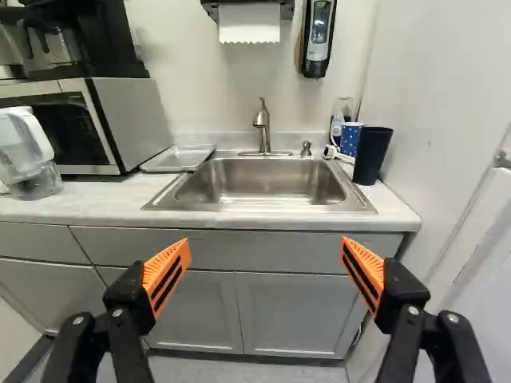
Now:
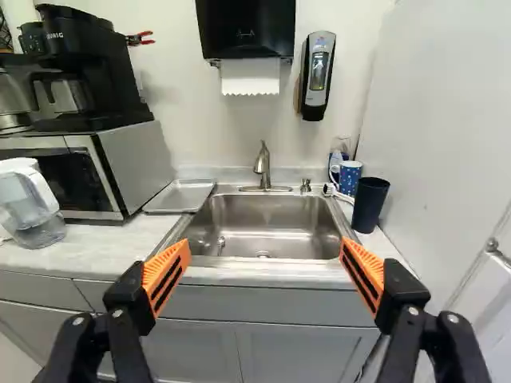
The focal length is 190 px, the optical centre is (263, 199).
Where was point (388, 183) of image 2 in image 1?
[391, 130]
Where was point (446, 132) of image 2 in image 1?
[451, 60]
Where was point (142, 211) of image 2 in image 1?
[140, 170]
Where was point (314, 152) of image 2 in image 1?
[315, 115]
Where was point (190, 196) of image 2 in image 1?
[188, 157]
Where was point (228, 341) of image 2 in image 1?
[228, 292]
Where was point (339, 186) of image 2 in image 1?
[341, 148]
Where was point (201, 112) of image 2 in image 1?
[199, 72]
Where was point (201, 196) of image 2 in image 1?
[199, 157]
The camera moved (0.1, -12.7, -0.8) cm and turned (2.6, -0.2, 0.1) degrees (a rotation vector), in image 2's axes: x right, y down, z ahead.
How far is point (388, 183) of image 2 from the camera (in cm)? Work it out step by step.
Match in image 1: (391, 130)
Lens distortion: small
Corrected for the turn = (391, 130) rotated by (-2.6, 0.2, -0.1) degrees = (390, 139)
Shift in y = 139 − 183 = -44 px
Pixels from centre = 139 − 199 = -60 px
Depth = (focal length × move down − pixels from centre × move ahead) ÷ shift = (190 × (-12.7) − (-60) × (-0.8)) ÷ (-44) = (-2413 − 48) ÷ (-44) = -2461 ÷ (-44) = 55.9 cm
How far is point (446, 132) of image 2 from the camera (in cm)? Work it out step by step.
Match in image 1: (451, 60)
Lens distortion: too large to triangulate
Depth ≈ 39.5 cm
